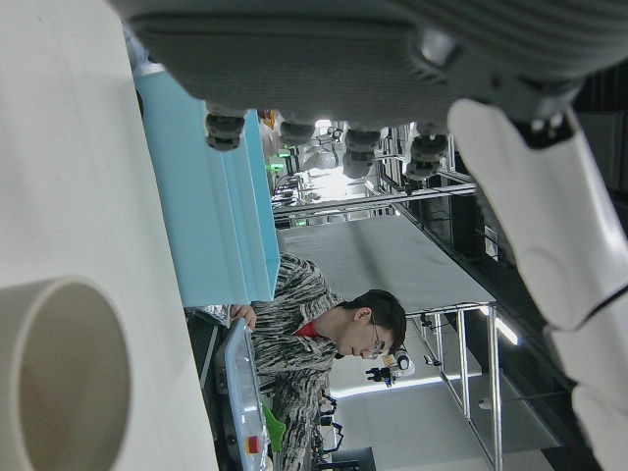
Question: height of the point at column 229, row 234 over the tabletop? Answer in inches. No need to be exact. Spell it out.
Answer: three inches

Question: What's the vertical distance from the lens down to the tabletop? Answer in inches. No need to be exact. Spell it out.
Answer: eight inches

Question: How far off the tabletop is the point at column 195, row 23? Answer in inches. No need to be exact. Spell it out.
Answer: seven inches

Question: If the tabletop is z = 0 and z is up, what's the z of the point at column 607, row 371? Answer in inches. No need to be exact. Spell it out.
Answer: ten inches

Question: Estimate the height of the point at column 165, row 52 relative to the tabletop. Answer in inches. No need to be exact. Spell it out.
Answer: seven inches

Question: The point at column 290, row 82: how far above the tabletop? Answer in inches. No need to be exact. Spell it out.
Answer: eight inches

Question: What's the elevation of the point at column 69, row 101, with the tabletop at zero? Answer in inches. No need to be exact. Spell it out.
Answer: zero inches

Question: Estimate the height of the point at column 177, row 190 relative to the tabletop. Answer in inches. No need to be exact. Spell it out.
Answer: one inch

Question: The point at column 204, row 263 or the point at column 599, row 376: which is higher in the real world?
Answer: the point at column 599, row 376

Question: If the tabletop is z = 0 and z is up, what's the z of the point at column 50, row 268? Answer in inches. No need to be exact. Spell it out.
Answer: zero inches

